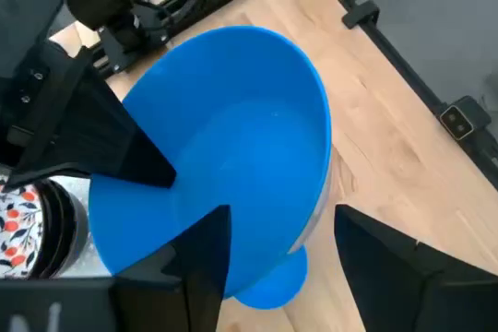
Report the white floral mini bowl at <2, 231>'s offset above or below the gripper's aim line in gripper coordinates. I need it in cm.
12.3 centimeters down
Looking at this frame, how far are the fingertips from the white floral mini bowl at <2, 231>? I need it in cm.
37.2 centimeters
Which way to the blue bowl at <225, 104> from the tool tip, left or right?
Left
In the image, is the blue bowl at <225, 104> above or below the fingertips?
Above
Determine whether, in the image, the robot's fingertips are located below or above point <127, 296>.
Above
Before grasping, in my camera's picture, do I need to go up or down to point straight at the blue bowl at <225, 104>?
Up
